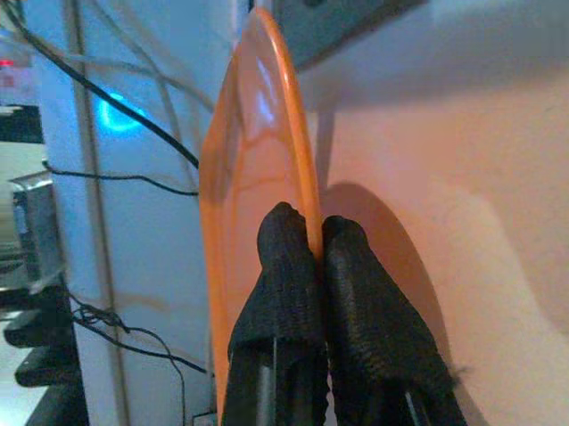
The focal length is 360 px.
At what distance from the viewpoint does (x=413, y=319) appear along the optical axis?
0.212 feet

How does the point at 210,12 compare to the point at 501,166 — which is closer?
the point at 501,166

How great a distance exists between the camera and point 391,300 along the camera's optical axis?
0.217ft

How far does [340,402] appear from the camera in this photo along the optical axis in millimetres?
62

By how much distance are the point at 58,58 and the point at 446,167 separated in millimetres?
353

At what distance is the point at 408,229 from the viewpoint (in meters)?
0.124

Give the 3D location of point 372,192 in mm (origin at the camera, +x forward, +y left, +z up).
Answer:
(151, -37, 8)

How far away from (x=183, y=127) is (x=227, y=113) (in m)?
0.213

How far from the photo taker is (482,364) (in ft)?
0.312

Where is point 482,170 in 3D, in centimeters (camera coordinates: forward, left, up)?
(9.5, -5.3, 1.1)

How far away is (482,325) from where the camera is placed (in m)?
0.095

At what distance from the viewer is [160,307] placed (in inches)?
17.63

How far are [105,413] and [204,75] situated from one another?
0.436 metres

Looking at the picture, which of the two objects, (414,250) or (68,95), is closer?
(414,250)

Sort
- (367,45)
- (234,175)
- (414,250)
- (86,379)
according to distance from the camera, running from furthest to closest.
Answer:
1. (86,379)
2. (234,175)
3. (367,45)
4. (414,250)

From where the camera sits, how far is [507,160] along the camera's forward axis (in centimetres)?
8.8

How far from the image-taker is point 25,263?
0.357 meters

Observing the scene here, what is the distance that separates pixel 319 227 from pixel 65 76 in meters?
0.375

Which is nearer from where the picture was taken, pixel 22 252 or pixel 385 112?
pixel 385 112

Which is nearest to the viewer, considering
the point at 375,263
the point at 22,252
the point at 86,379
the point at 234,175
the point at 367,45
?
the point at 375,263

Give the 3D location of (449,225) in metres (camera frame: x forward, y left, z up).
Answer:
(0.106, -0.049, -0.004)

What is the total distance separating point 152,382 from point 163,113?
13.73 inches

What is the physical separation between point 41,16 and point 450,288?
41.6 cm
